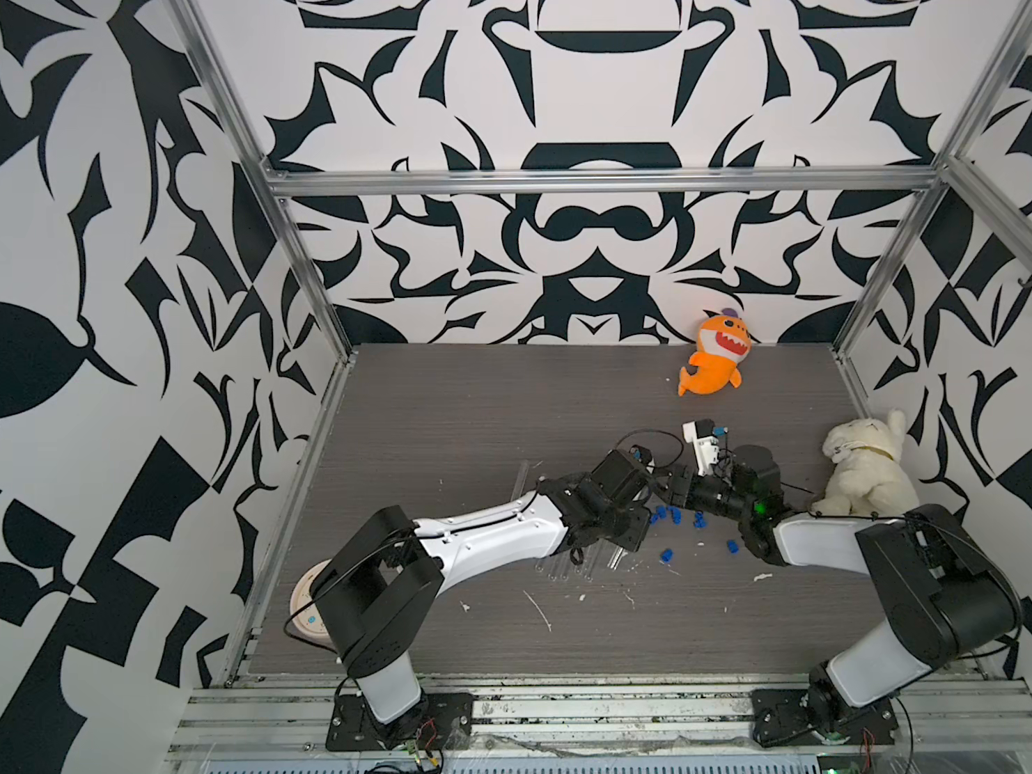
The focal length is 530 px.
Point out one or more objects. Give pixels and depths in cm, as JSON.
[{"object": "orange shark plush toy", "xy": [723, 342], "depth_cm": 114.2}]
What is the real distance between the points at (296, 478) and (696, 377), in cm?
85.7
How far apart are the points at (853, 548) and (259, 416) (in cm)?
96.9
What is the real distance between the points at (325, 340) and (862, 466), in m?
1.156
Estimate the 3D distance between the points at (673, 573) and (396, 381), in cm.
74.1
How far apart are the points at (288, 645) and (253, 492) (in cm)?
28.0
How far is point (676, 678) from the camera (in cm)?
80.6
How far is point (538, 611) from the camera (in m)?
0.857
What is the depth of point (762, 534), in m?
0.716
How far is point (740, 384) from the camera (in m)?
1.170
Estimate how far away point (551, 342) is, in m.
1.284
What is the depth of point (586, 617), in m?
0.853
